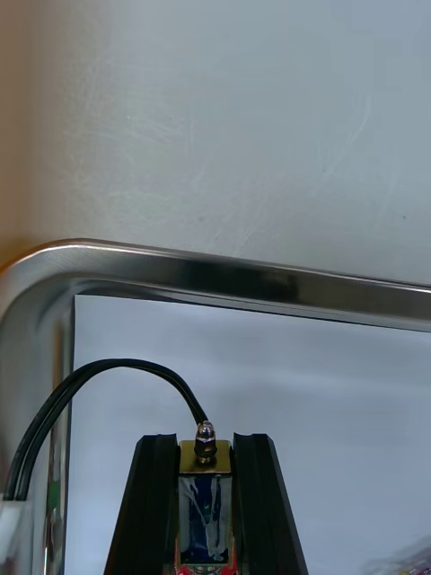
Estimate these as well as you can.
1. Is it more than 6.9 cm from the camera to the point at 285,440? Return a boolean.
true
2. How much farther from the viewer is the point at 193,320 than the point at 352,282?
by 3.1 cm
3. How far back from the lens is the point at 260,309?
Close to 13.8 cm.
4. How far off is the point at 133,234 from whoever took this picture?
Close to 13.4 cm.
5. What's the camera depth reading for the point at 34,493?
About 14.5 cm from the camera.
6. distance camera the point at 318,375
The camera is 14.7 cm from the point at 318,375.
